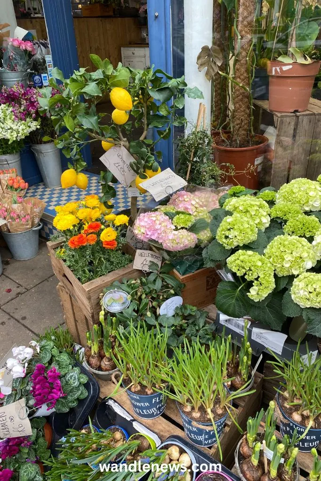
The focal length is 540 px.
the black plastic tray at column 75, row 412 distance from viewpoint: 1.83 m
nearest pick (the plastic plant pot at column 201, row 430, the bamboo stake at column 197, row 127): the plastic plant pot
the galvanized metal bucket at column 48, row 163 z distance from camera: 3.61 m
